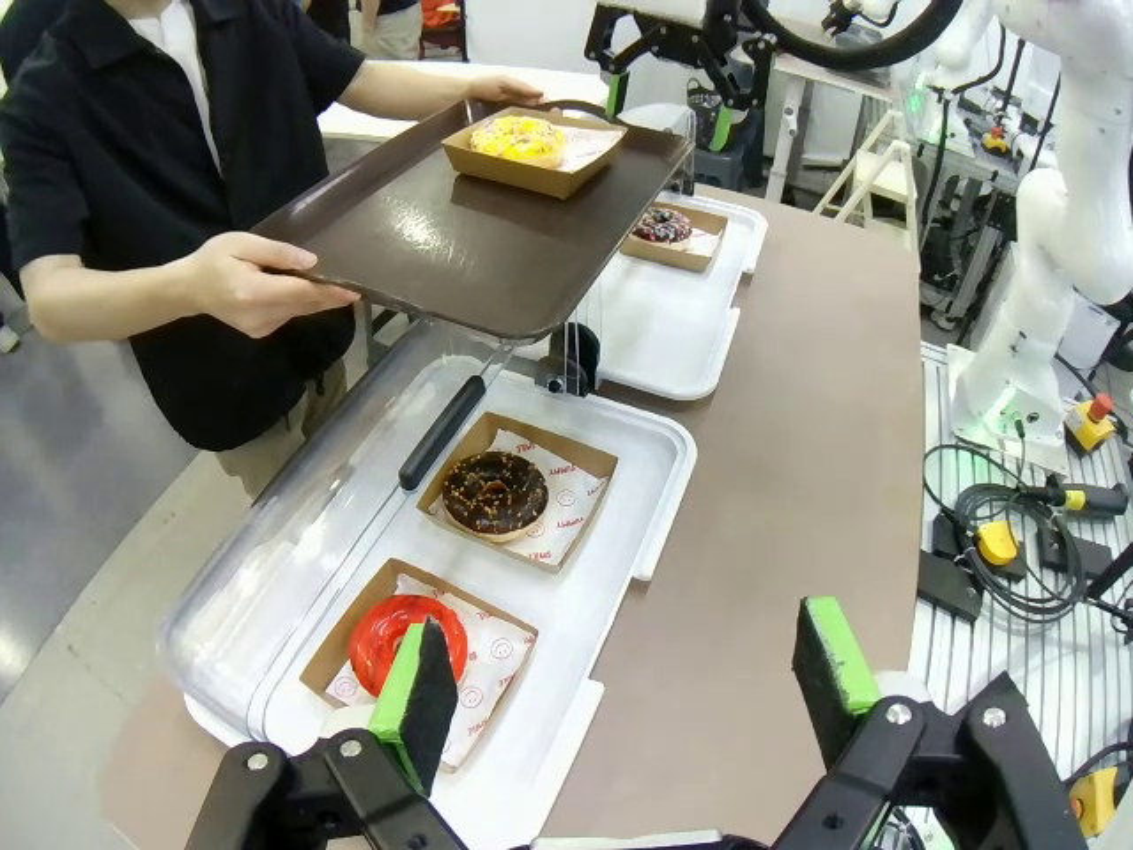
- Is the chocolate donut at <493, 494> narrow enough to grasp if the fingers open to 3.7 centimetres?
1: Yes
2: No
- 2: No
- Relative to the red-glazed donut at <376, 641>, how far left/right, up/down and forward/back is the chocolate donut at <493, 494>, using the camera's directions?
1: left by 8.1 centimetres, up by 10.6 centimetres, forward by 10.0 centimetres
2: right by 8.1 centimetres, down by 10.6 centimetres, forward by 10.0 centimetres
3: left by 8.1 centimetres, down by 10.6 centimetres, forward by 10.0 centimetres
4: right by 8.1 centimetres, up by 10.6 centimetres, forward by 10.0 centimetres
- 4: right by 8.1 centimetres, up by 10.6 centimetres, forward by 10.0 centimetres
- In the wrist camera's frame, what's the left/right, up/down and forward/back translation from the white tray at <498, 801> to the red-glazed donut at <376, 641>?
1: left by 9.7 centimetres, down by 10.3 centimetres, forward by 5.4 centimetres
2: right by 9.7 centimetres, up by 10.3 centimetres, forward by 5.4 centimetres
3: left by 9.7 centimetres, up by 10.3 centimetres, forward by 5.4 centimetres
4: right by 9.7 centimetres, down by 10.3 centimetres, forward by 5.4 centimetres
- 3: left by 9.7 centimetres, up by 10.3 centimetres, forward by 5.4 centimetres
